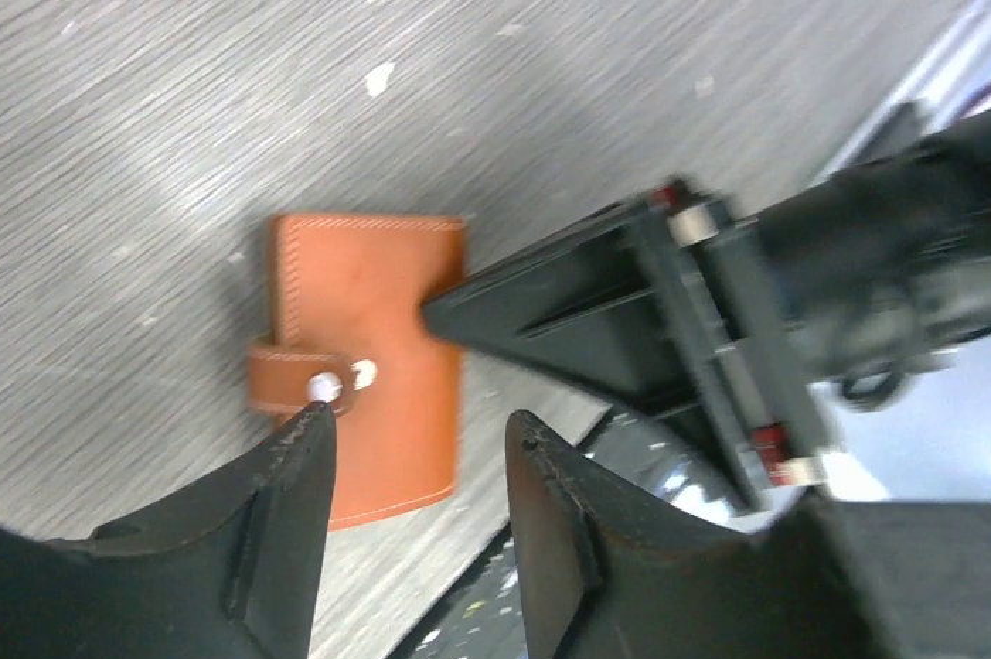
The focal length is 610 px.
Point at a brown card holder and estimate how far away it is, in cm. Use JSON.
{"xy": [350, 352], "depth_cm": 19.8}
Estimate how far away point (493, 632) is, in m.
0.296
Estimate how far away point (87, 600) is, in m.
0.047
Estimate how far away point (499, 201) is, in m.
0.256
